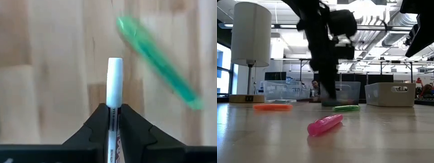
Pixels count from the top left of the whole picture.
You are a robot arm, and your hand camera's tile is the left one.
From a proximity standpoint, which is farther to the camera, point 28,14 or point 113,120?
point 28,14

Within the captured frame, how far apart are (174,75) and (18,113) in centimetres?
12.6

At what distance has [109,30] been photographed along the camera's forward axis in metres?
0.12

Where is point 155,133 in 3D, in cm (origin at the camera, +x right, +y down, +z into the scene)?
(2.0, 2.2, 6.8)

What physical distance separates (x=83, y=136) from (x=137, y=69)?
0.246 feet

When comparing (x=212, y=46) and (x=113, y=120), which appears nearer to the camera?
(x=113, y=120)

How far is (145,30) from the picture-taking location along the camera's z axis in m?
0.12

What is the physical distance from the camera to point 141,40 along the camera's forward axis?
0.12 meters

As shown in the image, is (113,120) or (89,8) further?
(89,8)

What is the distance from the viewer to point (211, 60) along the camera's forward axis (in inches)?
4.79

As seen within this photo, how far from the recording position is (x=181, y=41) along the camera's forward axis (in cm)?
12.2

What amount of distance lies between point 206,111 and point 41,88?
12.8cm

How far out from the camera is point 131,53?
12.3 cm

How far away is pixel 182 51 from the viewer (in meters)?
0.12

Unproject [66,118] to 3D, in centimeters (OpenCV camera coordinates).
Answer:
(-3.3, 3.0, 12.7)

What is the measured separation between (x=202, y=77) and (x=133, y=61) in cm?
5.2

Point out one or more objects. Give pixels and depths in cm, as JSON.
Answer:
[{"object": "white-barrelled marker", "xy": [114, 83], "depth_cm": 9.8}, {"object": "green marker", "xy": [157, 68], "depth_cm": 12.3}]

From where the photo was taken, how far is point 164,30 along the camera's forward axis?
4.80 inches
